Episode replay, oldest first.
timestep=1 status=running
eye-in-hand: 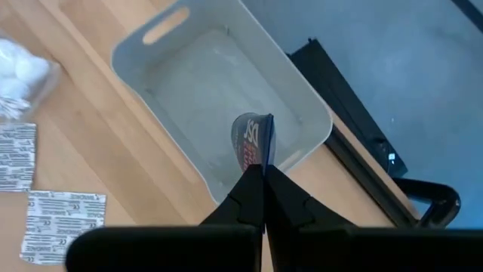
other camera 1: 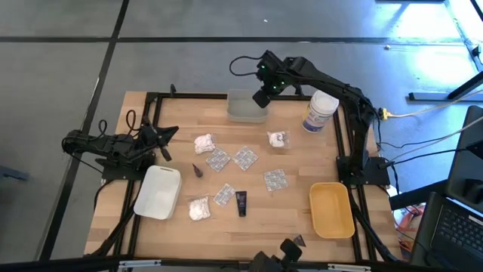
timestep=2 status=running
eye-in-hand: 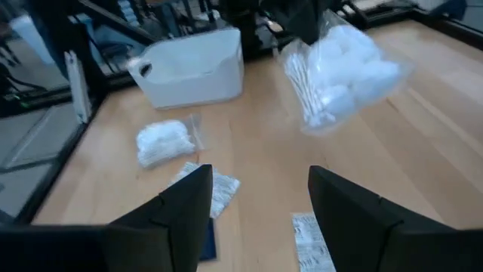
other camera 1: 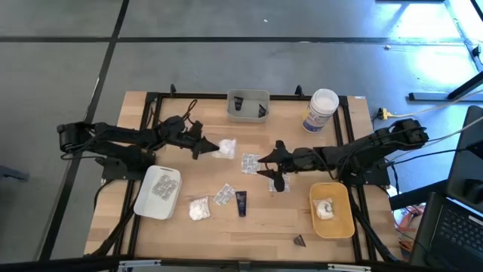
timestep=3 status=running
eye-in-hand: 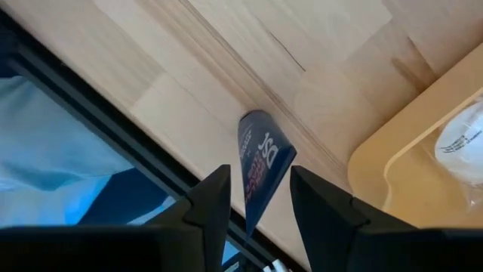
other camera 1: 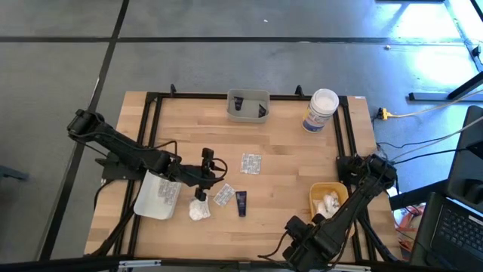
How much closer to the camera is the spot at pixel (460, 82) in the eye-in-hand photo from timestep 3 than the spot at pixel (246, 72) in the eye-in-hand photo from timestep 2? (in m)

0.363m

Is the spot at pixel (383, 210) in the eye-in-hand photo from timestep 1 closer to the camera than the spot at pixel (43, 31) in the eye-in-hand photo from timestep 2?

yes

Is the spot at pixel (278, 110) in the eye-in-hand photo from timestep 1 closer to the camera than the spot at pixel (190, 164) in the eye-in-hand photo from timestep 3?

no

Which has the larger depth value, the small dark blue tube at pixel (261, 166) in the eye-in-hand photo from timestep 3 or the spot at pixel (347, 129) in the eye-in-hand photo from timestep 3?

the spot at pixel (347, 129) in the eye-in-hand photo from timestep 3

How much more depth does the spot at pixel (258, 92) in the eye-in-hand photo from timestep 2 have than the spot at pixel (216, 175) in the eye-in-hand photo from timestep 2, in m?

0.128m

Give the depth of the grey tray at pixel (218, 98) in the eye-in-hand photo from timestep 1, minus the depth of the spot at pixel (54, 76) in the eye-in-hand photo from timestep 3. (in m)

0.130m

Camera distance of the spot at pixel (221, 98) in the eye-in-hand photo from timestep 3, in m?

0.186m

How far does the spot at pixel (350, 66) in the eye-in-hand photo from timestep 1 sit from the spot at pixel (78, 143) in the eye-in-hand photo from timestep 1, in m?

1.191m

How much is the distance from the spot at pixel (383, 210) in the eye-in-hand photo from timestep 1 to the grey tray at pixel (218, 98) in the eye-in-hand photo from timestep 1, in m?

0.250m

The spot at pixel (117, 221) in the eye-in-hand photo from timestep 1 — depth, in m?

0.296m

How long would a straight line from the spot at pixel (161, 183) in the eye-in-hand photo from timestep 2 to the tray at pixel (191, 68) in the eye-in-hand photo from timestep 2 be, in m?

0.297m

